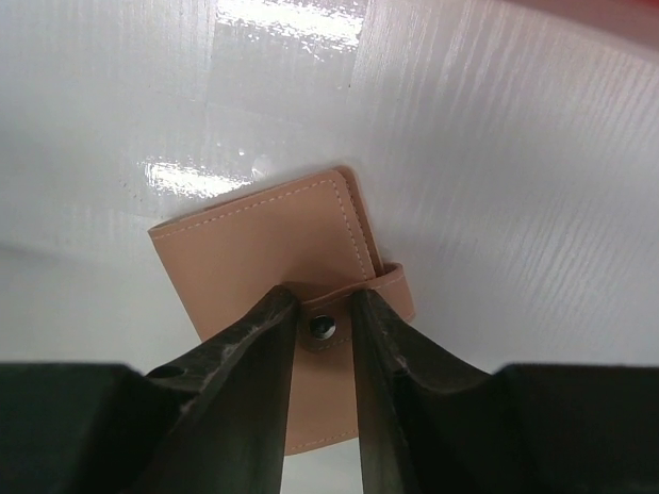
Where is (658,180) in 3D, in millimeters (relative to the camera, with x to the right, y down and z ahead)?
(120, -24, 151)

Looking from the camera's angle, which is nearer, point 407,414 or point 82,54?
point 407,414

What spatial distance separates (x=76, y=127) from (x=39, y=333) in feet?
0.31

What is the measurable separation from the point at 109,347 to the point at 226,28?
0.14m

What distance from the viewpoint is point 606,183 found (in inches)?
6.00

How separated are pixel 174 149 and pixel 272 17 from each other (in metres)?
0.06

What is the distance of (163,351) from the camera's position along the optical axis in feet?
0.61

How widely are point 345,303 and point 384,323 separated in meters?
0.05

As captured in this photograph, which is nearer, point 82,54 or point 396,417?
point 396,417

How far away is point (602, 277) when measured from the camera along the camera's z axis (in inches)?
6.51

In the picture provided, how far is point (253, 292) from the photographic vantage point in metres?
0.16

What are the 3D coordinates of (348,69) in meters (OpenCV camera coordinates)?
(0.007, -0.060, 0.141)

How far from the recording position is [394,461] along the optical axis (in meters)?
0.06

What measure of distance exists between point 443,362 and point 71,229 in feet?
0.50

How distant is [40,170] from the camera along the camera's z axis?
0.16 metres

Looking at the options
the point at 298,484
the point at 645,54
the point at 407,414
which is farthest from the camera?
the point at 298,484

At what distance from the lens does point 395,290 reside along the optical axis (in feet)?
0.51

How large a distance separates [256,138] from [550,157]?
0.347 ft

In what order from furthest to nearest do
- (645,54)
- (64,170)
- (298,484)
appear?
(298,484), (64,170), (645,54)

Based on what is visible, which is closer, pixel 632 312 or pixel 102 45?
pixel 102 45

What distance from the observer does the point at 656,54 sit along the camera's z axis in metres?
0.14

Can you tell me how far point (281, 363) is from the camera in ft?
0.36

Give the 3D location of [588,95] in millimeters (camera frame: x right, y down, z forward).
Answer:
(89, -52, 142)
